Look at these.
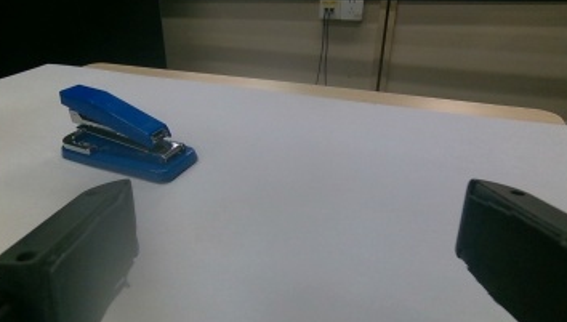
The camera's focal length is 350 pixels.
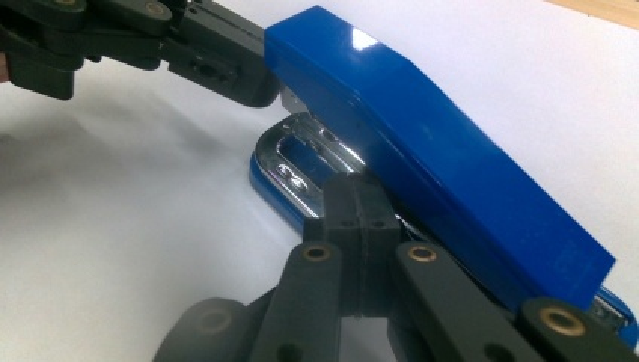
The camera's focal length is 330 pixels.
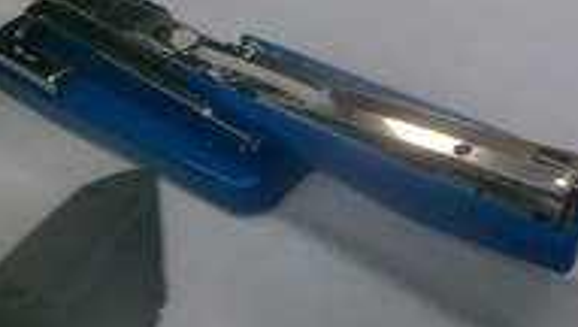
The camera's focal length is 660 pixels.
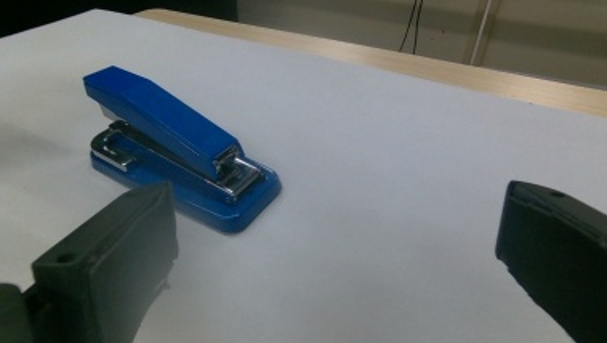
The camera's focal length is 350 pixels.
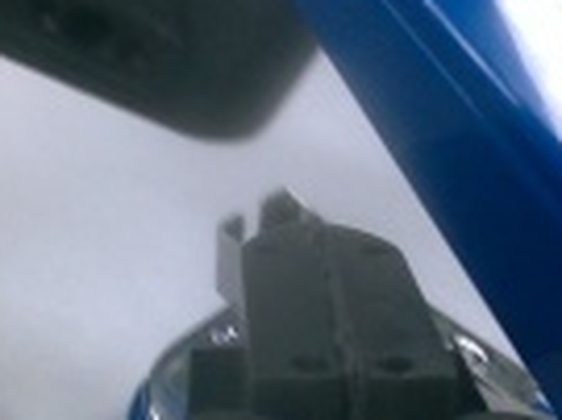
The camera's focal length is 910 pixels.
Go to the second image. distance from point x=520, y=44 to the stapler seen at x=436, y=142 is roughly 16.0 centimeters
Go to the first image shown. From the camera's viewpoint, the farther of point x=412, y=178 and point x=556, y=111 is point x=556, y=111.
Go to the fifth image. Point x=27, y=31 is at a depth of 9.7 centimeters.
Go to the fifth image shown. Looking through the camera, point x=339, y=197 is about 20.5 centimeters away.
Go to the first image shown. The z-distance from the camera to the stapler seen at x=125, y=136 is 29.4 centimeters.
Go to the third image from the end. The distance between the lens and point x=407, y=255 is 17.2 centimeters.
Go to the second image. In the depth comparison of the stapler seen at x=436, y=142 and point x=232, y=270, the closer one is the stapler seen at x=436, y=142.
